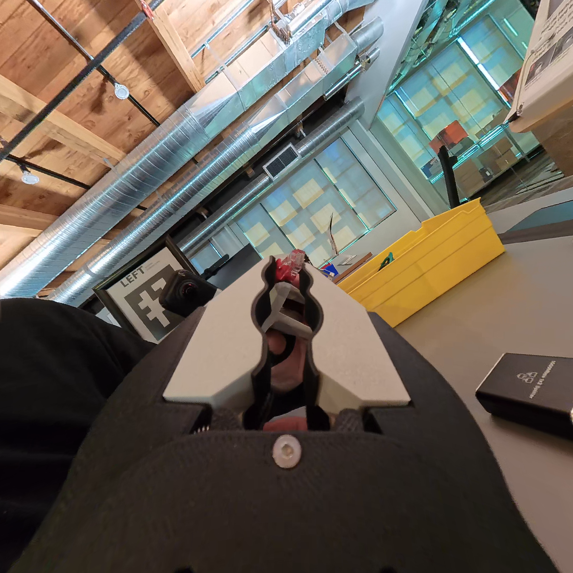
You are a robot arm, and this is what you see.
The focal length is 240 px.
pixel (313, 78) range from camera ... 3.12 metres
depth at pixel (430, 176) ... 4.73 metres
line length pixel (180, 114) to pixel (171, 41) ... 0.57 metres
